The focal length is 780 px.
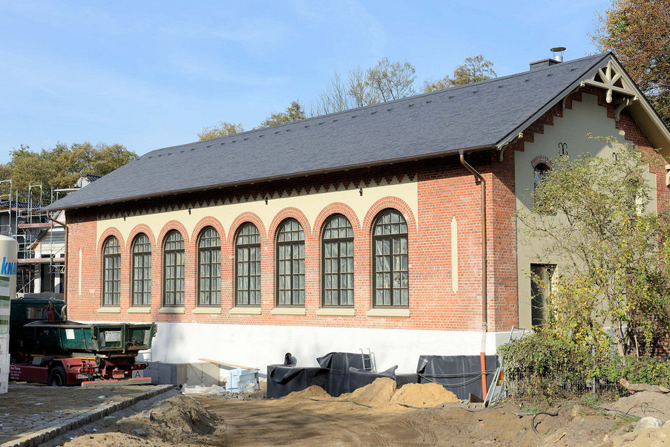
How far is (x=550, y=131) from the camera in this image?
19.7 metres

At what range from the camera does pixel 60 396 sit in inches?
649

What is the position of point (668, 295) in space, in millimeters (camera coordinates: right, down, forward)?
(6441, 1399, 15000)

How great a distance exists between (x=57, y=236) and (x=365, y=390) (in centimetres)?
4582

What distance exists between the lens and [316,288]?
21.5 meters

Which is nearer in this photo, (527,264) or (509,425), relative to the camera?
(509,425)

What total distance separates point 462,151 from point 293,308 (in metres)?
7.40

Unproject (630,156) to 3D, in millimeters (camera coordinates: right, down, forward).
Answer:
(6256, -1422, 16458)

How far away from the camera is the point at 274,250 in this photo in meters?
22.8

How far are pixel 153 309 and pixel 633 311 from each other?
53.7 ft

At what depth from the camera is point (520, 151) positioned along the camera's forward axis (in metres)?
18.7

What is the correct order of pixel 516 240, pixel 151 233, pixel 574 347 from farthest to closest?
pixel 151 233 → pixel 516 240 → pixel 574 347

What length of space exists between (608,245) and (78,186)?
51.0 metres

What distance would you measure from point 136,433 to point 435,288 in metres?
8.42

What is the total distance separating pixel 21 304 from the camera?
76.3 ft

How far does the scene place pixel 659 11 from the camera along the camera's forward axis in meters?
31.6

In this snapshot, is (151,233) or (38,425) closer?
(38,425)

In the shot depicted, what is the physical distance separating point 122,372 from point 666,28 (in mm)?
24959

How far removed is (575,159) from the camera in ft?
64.5

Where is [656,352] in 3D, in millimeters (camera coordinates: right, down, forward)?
(6302, 2525, 15211)

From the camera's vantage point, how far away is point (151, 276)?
26.6 metres

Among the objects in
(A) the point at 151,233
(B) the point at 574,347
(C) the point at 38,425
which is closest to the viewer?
(C) the point at 38,425

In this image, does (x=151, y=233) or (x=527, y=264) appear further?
(x=151, y=233)
